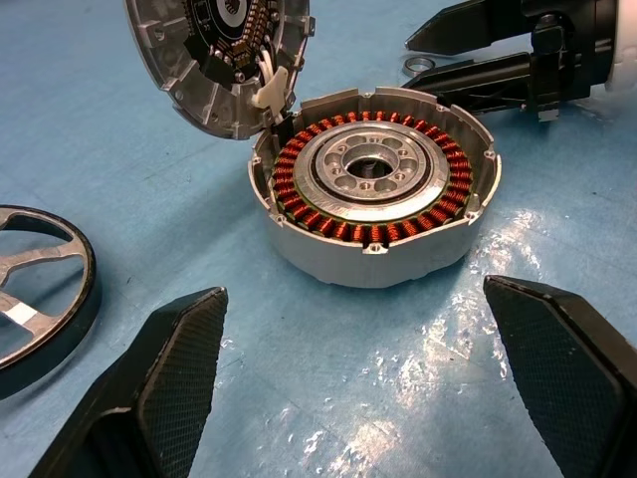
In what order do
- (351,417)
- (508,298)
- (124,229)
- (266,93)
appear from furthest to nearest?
(124,229)
(266,93)
(351,417)
(508,298)

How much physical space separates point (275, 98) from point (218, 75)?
0.029 m

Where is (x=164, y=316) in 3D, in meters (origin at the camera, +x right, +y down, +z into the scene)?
(-0.032, 0.015, 0.080)

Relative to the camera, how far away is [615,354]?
0.063 metres

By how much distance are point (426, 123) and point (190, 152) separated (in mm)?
122

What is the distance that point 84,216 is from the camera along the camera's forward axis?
0.186 meters

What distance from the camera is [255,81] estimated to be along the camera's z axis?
0.151m

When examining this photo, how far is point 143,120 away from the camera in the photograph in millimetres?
231

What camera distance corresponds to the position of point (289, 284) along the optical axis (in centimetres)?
15.7

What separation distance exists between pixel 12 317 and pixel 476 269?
168 millimetres

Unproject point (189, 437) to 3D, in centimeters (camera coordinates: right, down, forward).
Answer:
(-2.6, 3.9, 7.8)

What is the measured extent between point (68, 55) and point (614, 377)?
36.4 cm

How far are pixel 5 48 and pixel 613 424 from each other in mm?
412

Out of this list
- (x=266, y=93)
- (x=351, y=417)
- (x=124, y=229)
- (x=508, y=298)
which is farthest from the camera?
(x=124, y=229)

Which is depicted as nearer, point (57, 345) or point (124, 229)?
point (57, 345)

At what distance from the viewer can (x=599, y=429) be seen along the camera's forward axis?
0.063 m

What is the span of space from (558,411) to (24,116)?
0.312 meters

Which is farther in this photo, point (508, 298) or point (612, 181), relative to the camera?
point (612, 181)

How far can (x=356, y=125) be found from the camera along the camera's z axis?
0.169m

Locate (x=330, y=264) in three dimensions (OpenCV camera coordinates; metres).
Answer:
(0.004, 0.008, 0.133)

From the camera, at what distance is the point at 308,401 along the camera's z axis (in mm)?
129

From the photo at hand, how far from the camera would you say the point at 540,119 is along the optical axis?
19.2cm

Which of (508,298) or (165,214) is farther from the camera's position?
(165,214)
